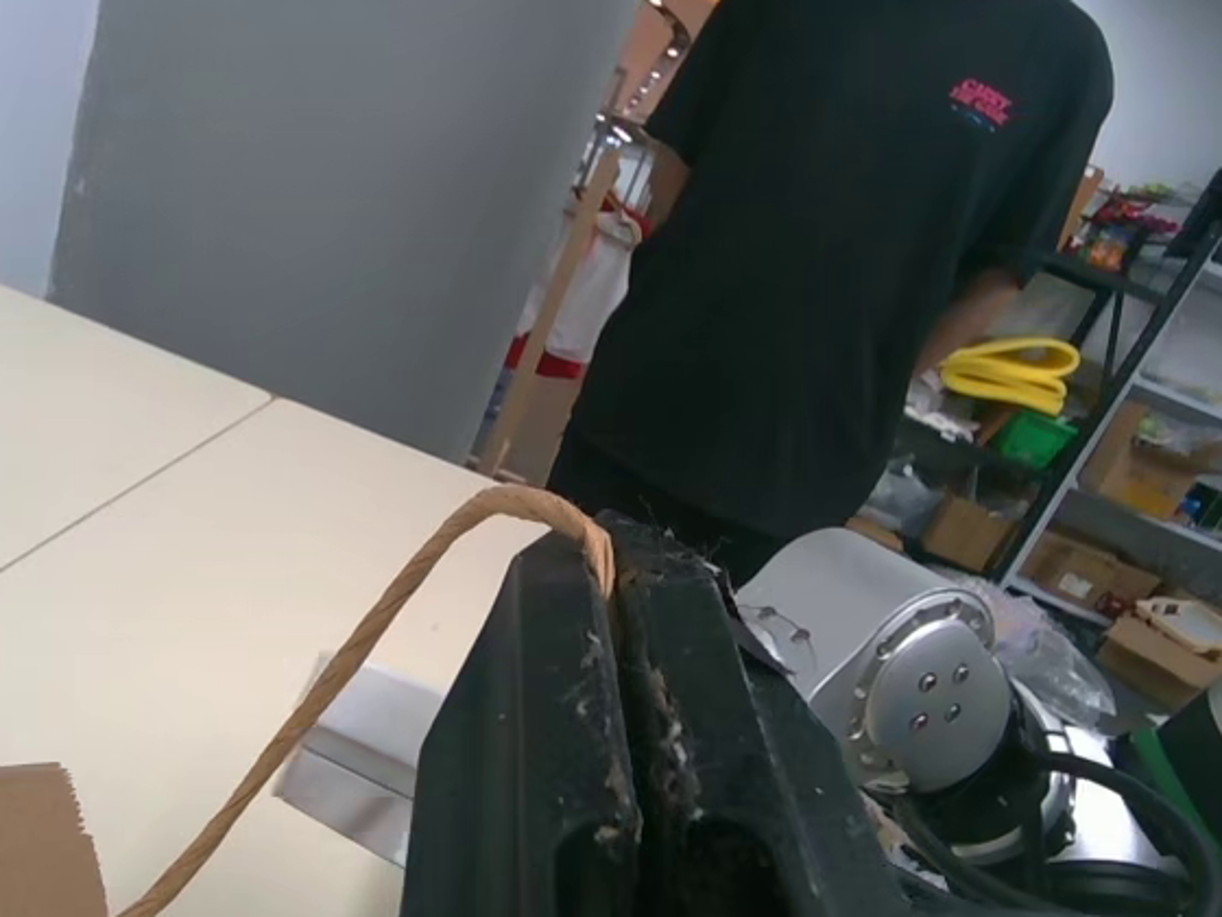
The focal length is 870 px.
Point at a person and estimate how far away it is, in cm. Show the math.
Location: (856, 245)
Edges: (657, 155), (985, 324)
Span in pixels = sqrt((985 - 657)**2 + (324 - 155)**2) = 369 px
True span ~ 39.6 cm
Depth = focal length * true span / span in pixels = 870 * 39.6 / 369 = 93.4 cm
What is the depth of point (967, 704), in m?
0.230
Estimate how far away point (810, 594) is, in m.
0.233
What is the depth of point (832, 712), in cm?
21.4
